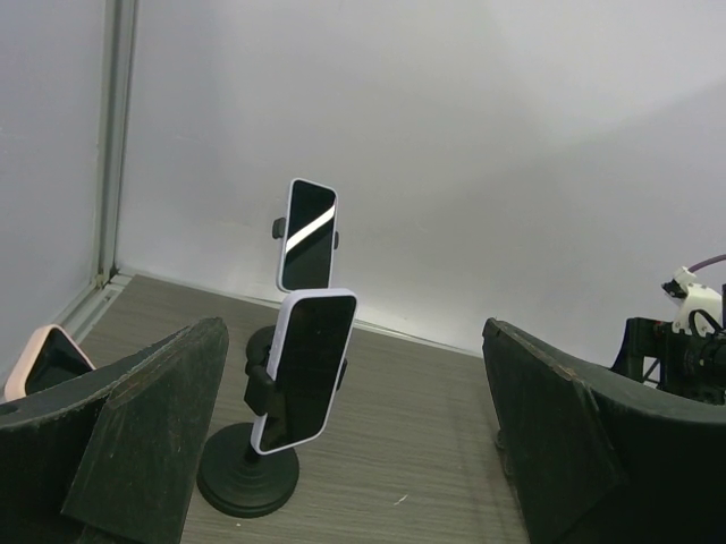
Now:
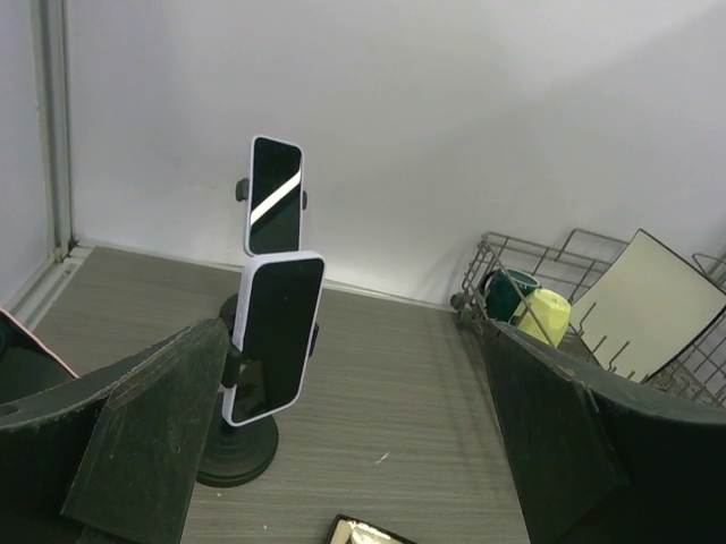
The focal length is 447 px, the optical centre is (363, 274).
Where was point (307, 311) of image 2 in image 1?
[338, 346]
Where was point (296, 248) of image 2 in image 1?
[326, 285]
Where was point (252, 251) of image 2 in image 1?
[284, 286]
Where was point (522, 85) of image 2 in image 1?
[548, 140]
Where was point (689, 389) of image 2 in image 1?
hidden
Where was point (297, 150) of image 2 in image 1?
[331, 192]
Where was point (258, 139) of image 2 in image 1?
[296, 182]
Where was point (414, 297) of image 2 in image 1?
[436, 340]
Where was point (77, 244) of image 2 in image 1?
[118, 272]
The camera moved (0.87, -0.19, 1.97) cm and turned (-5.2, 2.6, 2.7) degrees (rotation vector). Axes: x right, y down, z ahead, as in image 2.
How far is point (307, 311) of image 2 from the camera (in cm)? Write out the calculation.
In image 1: (338, 346)
Lens distortion: small
Corrected for the turn = (338, 346) rotated by (5.2, -2.6, -2.7) degrees = (320, 307)
Shift in x = 320 − 307 = 13 px
Pixels from centre = 320 − 363 = -43 px
Depth = (focal length × move right − pixels from centre × move ahead) ÷ shift = (447 × 0.87 − (-43) × 1.97) ÷ 13 = (388.89 − (-84.71)) ÷ 13 = 473.6 ÷ 13 = 36.4 cm
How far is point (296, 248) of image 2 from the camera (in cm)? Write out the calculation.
In image 1: (326, 285)
Lens distortion: small
Corrected for the turn = (326, 285) rotated by (5.2, -2.6, -2.7) degrees = (305, 247)
Shift in x = 305 − 296 = 9 px, too small to triangulate
Estimated depth ≈ 56.1 cm
